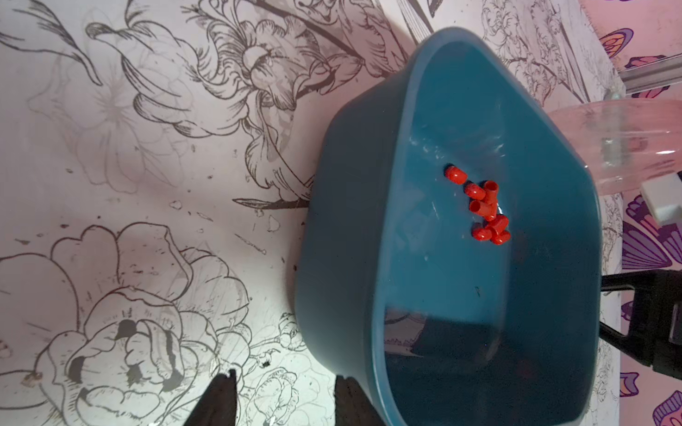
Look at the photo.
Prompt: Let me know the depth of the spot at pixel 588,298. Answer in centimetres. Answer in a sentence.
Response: The z-distance from the camera to the spot at pixel 588,298 is 25.5 centimetres.

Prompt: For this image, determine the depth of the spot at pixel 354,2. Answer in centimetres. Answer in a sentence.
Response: The distance between the lens and the spot at pixel 354,2 is 20.0 centimetres.

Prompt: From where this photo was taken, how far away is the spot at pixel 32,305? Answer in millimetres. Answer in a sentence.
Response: Measured from the camera, the spot at pixel 32,305 is 88 millimetres away.

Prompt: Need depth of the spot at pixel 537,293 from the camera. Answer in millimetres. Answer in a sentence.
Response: The range from the camera to the spot at pixel 537,293 is 277 millimetres.

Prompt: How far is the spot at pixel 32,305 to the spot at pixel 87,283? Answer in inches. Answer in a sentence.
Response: The actual distance between the spot at pixel 32,305 and the spot at pixel 87,283 is close to 0.7 inches.

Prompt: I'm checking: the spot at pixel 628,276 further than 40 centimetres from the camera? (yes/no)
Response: No.

